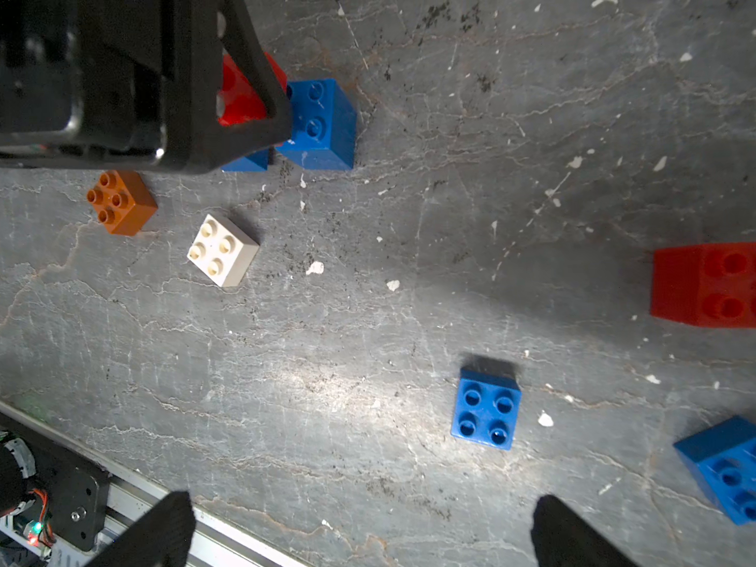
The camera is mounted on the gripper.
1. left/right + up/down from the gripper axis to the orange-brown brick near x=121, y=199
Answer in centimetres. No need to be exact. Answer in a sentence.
To line the gripper up with the orange-brown brick near x=121, y=199 in its own frame, it should move 17 centimetres left and 5 centimetres up.
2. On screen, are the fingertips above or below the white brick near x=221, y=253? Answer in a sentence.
The fingertips appear below the white brick near x=221, y=253 in the image.
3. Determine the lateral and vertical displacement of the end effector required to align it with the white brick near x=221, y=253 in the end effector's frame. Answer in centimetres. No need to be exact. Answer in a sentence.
To line the gripper up with the white brick near x=221, y=253 in its own frame, it should move 9 centimetres left and 2 centimetres up.
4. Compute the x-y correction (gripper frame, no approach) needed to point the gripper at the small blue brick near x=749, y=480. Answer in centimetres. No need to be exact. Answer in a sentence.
The alignment correction needed for the small blue brick near x=749, y=480 in gripper coordinates is 17 centimetres right and 5 centimetres down.
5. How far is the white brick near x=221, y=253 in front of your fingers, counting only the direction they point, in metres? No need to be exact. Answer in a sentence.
Along where the gripper points, the separation between its tips and the white brick near x=221, y=253 is 0.15 metres.
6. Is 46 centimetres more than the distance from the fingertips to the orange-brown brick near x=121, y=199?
yes
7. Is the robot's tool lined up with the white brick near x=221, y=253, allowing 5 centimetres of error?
no
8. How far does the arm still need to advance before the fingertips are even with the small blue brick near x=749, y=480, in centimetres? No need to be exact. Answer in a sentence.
The gripper's remaining advance to be level with the small blue brick near x=749, y=480 is 5 centimetres.
